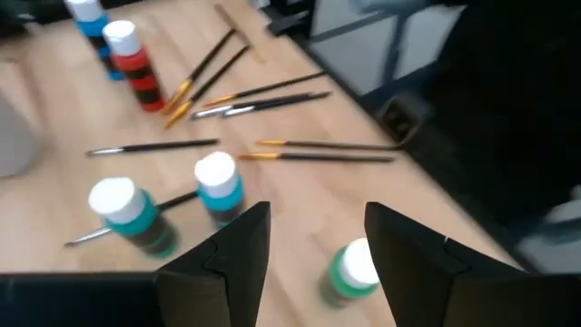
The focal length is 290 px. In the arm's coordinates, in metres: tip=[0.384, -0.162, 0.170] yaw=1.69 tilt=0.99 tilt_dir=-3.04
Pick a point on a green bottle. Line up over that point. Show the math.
Green bottle: pixel (349, 272)
Where the gripper would land: (300, 310)
Error right in the image ≈ 0.024 m
Error up in the image ≈ 0.002 m
Image right, in the arm's axes = (cos(yaw), sin(yaw)) = (cos(1.69), sin(1.69)) = (-0.119, 0.993)
Image up, in the arm's axes = (-sin(yaw), cos(yaw)) = (-0.993, -0.119)
Move = error right × image right + error up × image up = 0.024 × (-0.119, 0.993) + 0.002 × (-0.993, -0.119) = (-0.005, 0.024) m
Goal = tip + move = (0.384, -0.162) + (-0.005, 0.024) = (0.379, -0.138) m
Distance to move = √((-0.005)² + 0.024²) = 0.025 m
Lined up already (within 0.02 m)? 0.025 ≥ 0.02, so no
